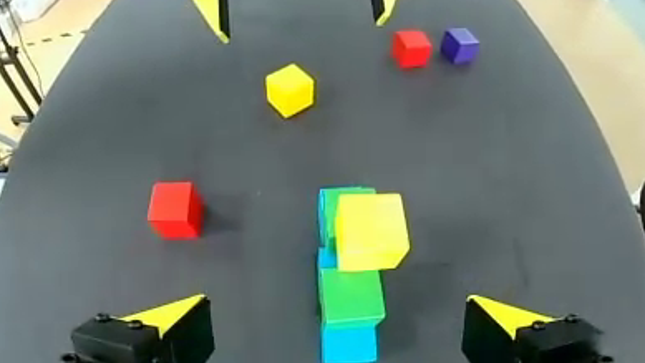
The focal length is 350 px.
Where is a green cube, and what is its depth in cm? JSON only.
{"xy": [352, 297], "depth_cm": 17.0}
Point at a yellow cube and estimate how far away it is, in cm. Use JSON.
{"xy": [290, 87], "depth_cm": 28.8}
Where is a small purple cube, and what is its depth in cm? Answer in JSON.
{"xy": [460, 48], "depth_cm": 35.9}
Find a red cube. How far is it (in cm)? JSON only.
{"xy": [176, 208], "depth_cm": 21.6}
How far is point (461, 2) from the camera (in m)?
0.471
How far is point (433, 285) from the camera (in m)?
0.238
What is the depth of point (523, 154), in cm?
31.6
